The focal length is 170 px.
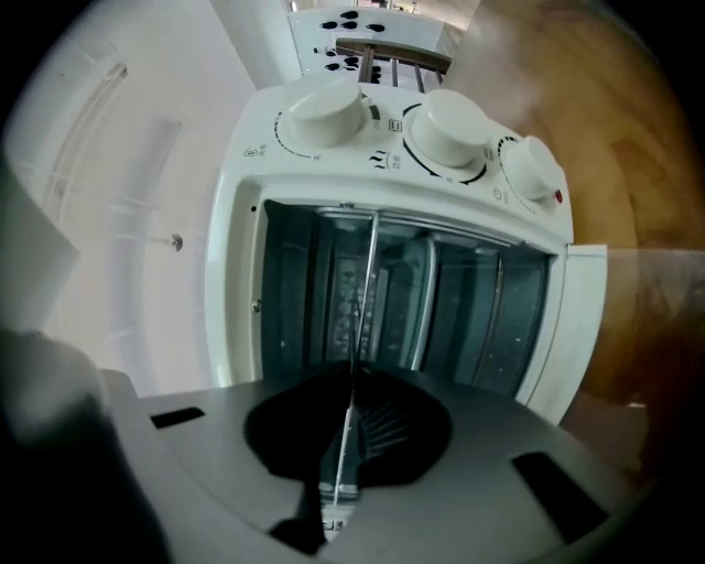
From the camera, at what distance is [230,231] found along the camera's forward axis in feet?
0.223

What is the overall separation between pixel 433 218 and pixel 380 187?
0.033m

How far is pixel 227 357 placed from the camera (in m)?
0.071

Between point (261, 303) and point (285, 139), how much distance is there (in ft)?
0.279

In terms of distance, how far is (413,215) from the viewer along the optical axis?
90 millimetres

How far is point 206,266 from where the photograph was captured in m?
0.069

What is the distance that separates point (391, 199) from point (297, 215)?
58 mm

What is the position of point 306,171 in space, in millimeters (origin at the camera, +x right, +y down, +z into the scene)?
(-20, -49, 66)

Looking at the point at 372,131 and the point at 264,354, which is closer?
the point at 372,131

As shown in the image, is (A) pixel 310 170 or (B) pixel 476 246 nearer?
(A) pixel 310 170

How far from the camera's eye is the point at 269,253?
0.089 m

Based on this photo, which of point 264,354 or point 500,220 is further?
point 264,354

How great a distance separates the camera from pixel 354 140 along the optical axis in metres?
0.063

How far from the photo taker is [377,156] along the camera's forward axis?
0.064m

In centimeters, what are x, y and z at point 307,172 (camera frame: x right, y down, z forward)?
(-2.0, -4.8, 6.6)

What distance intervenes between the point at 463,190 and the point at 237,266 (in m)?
0.116

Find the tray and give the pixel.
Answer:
(343,446)

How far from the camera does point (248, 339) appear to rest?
78 mm
